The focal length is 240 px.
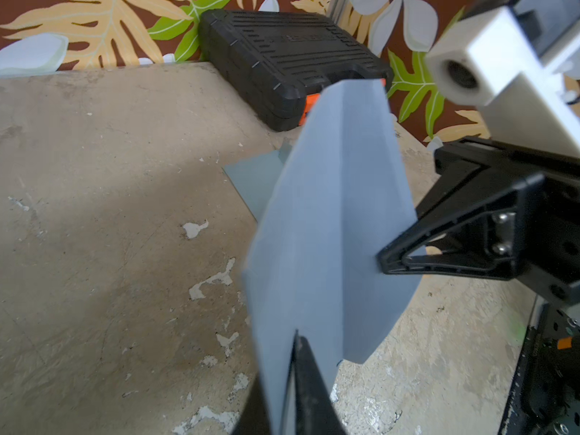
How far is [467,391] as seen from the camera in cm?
29.1

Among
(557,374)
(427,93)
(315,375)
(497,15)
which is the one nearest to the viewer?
(315,375)

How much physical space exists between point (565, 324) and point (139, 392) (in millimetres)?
585

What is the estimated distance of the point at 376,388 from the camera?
0.860 feet

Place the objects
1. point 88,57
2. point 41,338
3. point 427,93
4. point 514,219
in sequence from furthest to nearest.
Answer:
point 427,93 > point 88,57 > point 41,338 > point 514,219

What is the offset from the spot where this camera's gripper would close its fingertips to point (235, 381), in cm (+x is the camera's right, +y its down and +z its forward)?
(-5.1, 9.4, 13.3)

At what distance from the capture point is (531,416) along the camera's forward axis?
0.970ft

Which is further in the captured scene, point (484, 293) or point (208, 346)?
point (484, 293)

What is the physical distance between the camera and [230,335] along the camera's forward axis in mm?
248

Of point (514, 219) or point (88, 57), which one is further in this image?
point (88, 57)

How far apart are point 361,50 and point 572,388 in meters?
0.667

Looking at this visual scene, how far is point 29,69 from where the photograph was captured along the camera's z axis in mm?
373

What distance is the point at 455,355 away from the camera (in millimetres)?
311

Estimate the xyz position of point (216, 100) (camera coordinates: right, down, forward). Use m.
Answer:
(-0.134, -0.200, 0.443)

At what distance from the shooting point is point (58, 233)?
251 millimetres

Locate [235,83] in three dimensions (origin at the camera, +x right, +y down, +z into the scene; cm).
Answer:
(-10.3, -23.7, 45.7)

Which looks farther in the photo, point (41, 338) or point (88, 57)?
point (88, 57)

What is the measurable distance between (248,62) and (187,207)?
0.262 meters

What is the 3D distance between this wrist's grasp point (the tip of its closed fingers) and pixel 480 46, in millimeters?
142

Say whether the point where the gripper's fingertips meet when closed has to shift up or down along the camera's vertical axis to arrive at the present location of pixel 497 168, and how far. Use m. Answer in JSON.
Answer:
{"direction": "up", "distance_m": 0.075}

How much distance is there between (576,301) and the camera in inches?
4.97

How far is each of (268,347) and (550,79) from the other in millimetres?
157

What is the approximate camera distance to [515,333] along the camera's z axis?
36.0 centimetres

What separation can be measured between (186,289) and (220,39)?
0.415m

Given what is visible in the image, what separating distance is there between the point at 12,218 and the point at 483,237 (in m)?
0.412

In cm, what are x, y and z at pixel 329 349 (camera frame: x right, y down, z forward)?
(2.5, 7.9, 15.7)

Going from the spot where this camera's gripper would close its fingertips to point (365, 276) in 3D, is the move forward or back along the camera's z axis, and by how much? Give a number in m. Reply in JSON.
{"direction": "forward", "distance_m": 0.069}
